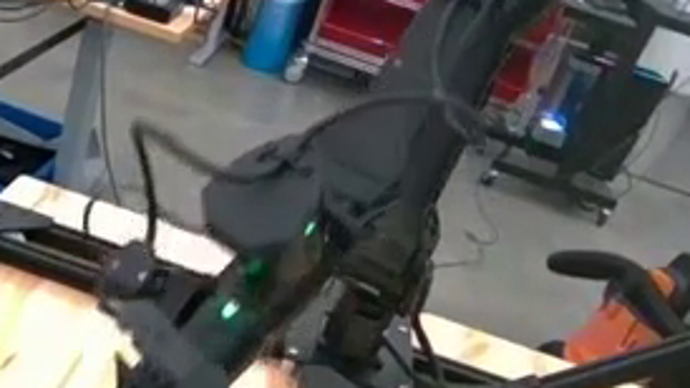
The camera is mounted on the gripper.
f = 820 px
Depth-wise, of the point at (540, 233) and the point at (439, 124), the nearer is the point at (439, 124).
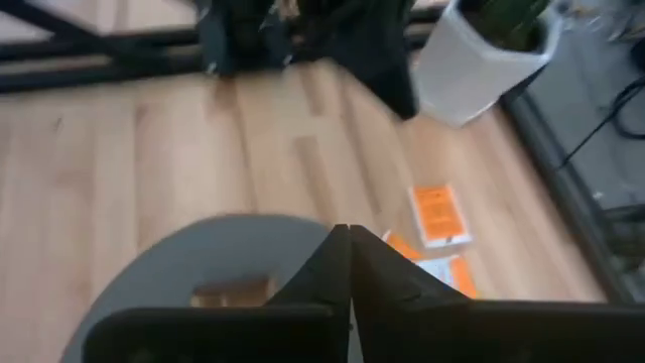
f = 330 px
Depth-wise, of the point at (425, 280) and the point at (159, 67), the nearer is the point at (425, 280).
